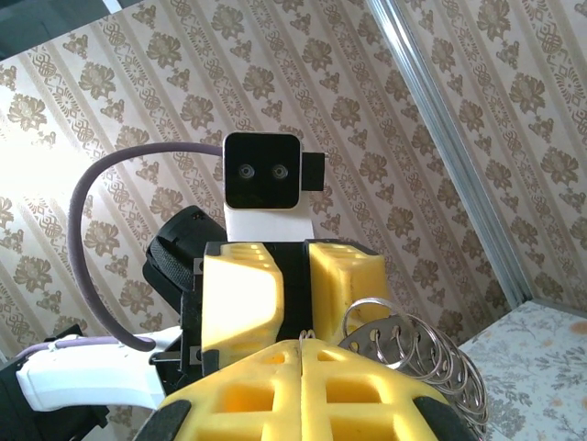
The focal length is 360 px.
The spot at pixel 62,290 sits deeper in the scene than the spot at pixel 190,285, by 433 millimetres.
The real-world distance between the spot at pixel 101,79 and the spot at pixel 315,188 is approximately 675 millimetres.
Relative to the camera, the spot at pixel 412,239 sits at a depth of 817 millimetres.
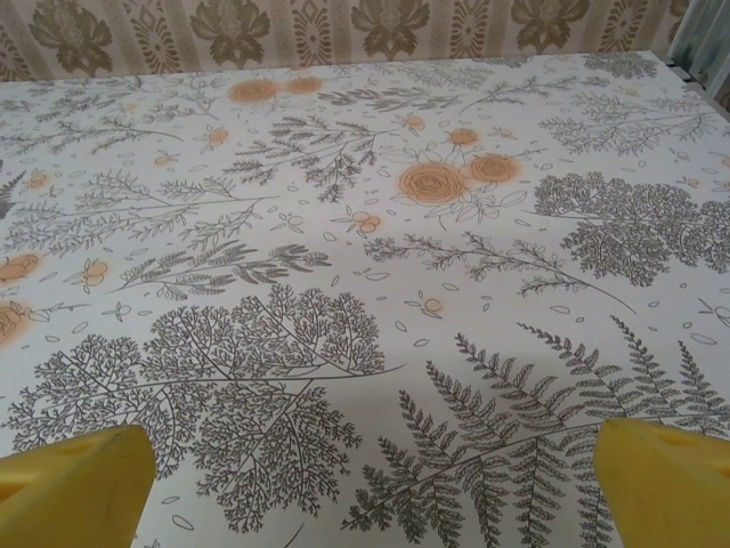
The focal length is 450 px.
The spot at pixel 293,437 sits deeper in the scene than the spot at pixel 94,478, by 96 millimetres.
The real-world distance between the spot at pixel 94,478 and the spot at pixel 283,202 is approximately 204 millimetres.
Relative to the camera, the spot at pixel 283,202 sits at a depth of 264 millimetres.
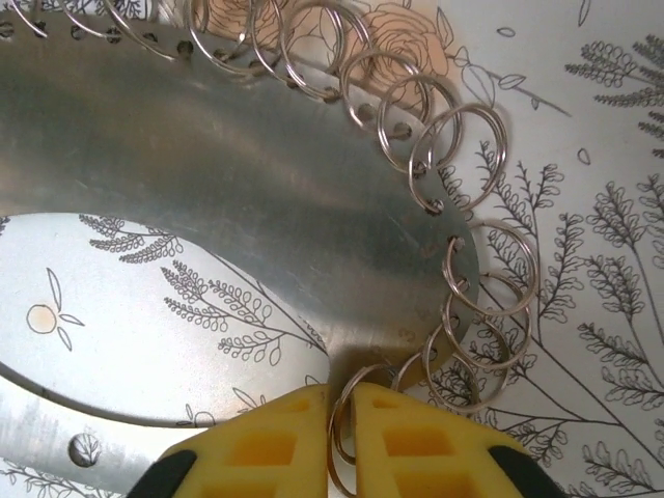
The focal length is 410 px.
The real-world distance between the spot at pixel 618,445 and the spot at pixel 53,132 is approximately 162 millimetres.
Relative to the camera, the spot at pixel 189,49 sits at a depth of 103 millimetres.
